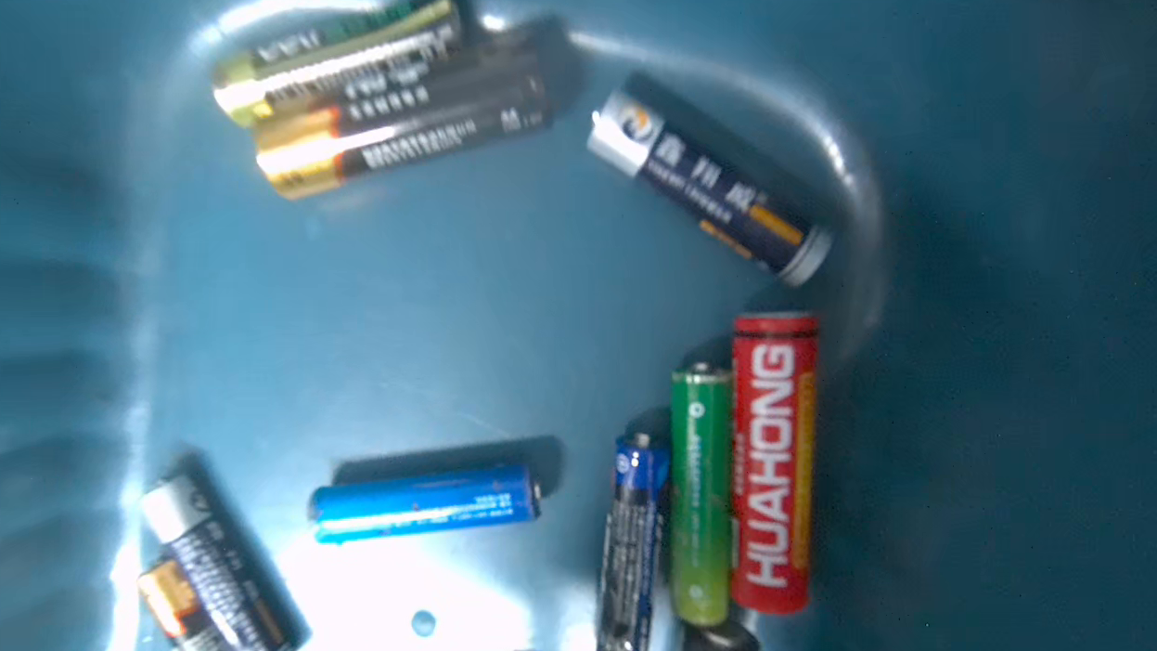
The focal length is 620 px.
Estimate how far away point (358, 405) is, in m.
0.119
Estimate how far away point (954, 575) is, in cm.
8.6
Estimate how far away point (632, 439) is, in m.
0.112
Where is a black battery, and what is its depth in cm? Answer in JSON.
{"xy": [182, 510], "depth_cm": 11.9}
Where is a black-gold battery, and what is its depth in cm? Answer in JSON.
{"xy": [404, 33], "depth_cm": 9.8}
